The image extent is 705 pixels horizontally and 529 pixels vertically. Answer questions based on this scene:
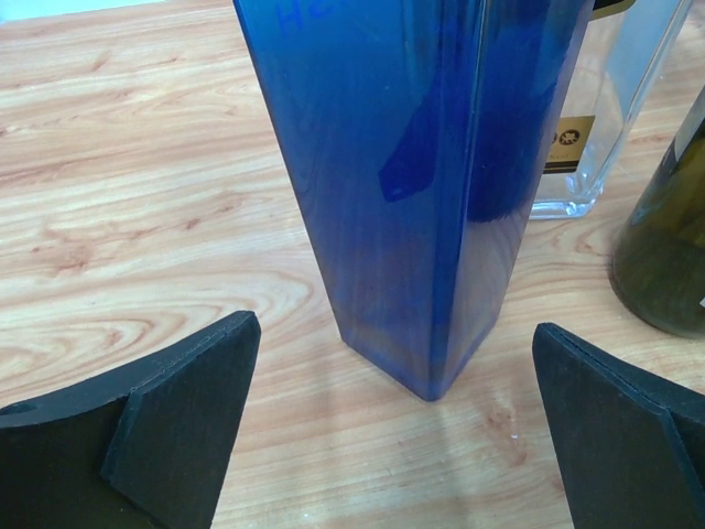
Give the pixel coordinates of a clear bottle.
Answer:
(611, 122)

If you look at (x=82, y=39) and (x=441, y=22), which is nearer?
(x=441, y=22)

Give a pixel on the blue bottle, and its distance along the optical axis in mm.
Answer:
(419, 165), 98 mm

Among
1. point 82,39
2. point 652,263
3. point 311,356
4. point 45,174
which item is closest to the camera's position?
point 652,263

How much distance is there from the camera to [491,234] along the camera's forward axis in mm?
135

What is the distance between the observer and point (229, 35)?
404 mm

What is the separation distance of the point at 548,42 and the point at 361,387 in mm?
172

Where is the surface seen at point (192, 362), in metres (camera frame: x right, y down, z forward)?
(-0.035, 0.021, 0.107)

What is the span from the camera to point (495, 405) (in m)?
0.213

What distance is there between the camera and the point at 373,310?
176 millimetres

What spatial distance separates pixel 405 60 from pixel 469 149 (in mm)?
21

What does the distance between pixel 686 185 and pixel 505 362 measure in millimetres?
109

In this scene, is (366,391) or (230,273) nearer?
(366,391)

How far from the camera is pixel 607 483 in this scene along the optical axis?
0.092 metres

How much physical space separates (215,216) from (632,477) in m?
0.261

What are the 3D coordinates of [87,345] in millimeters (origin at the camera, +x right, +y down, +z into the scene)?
(-136, 42, 258)

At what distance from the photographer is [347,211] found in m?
0.132

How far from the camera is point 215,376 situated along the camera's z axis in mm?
119

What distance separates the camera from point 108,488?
79 millimetres
